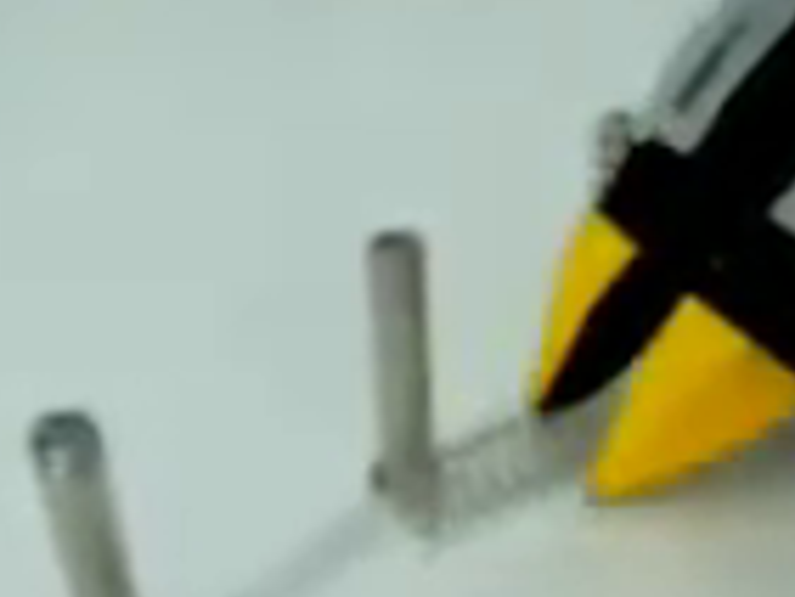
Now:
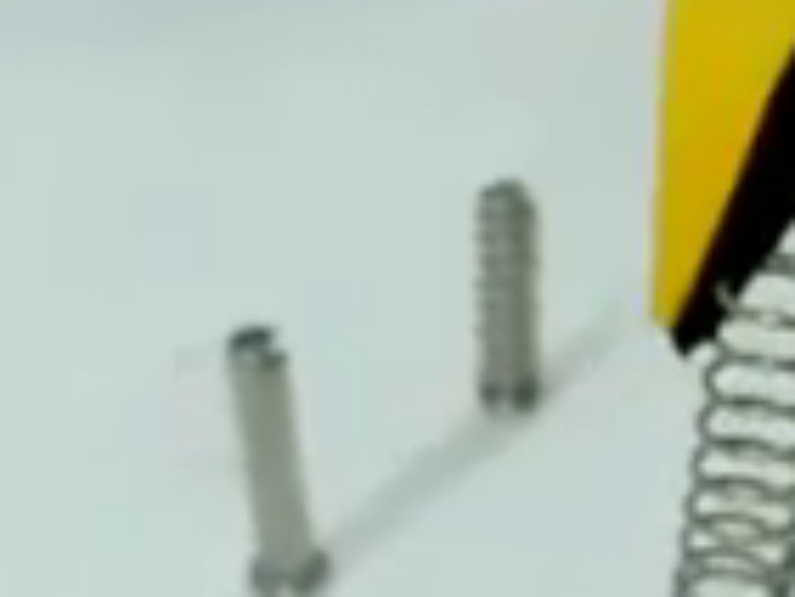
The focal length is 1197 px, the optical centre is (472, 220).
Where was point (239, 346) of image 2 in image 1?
[379, 248]
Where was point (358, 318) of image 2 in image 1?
[466, 247]
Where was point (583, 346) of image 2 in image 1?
hidden
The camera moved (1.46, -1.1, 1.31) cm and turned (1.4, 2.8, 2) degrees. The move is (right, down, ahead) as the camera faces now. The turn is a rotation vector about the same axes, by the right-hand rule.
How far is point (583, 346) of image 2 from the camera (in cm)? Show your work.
In image 1: hidden, so can't triangulate
Estimated depth ~ 32.7 cm
